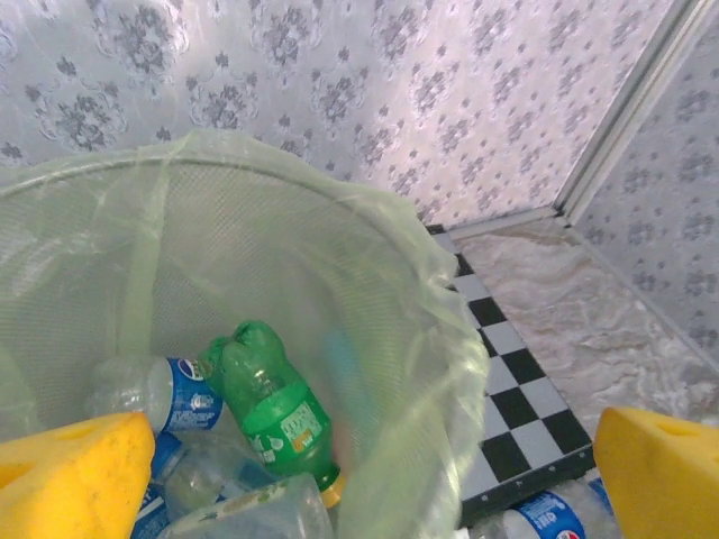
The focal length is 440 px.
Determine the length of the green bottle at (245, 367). Approximately 15.5 centimeters
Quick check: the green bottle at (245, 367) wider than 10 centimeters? No
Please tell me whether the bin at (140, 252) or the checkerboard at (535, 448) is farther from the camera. The checkerboard
